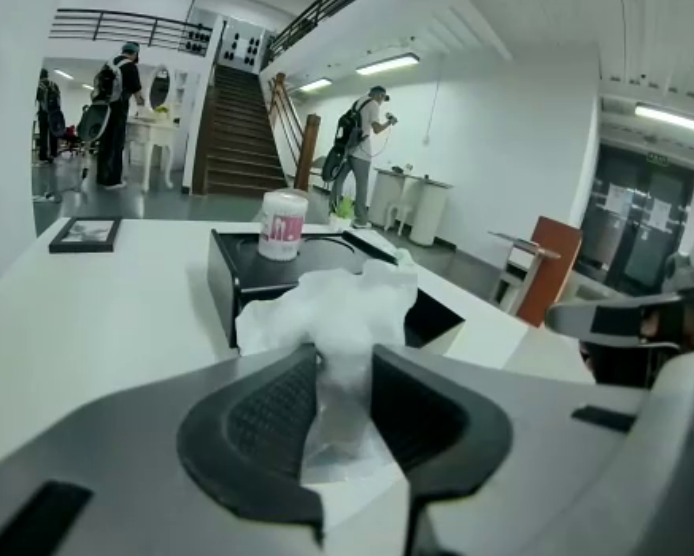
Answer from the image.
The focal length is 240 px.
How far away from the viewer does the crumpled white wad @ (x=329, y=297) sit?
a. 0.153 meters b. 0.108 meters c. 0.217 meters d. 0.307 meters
b
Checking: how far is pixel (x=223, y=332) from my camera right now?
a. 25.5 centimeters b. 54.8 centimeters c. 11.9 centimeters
a
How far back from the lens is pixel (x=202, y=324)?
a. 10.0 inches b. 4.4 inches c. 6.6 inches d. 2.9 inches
a
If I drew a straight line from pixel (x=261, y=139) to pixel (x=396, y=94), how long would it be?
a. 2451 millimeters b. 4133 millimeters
a
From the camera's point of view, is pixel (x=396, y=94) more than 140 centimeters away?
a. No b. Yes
b
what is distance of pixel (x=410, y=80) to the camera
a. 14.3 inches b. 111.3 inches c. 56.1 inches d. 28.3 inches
b
